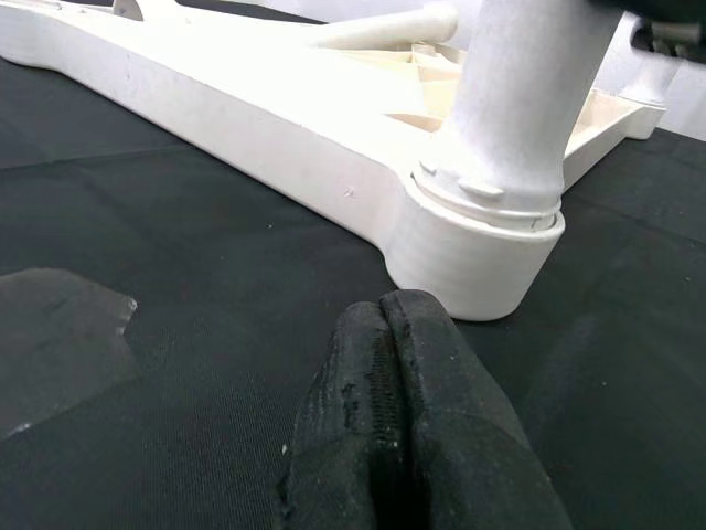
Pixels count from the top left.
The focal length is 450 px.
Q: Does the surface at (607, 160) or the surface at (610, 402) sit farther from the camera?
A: the surface at (607, 160)
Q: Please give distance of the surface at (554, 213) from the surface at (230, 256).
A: 4.8 in
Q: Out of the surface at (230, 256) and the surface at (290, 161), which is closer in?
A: the surface at (230, 256)
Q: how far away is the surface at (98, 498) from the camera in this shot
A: 4.0 in
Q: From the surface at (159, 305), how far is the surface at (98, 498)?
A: 2.6 in
